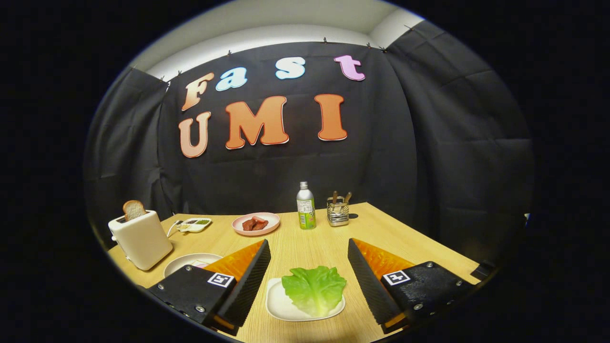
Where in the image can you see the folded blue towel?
I can't answer that: there isn't a folded blue towel in the photo.
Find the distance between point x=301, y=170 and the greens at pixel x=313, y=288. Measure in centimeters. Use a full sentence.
In the real scene, point x=301, y=170 and the greens at pixel x=313, y=288 are separated by 67.2 cm, point to point.
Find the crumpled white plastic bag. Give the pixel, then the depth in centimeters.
I'd need a view that shows the crumpled white plastic bag, and this one doesn't.
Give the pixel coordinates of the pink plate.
x=257, y=222
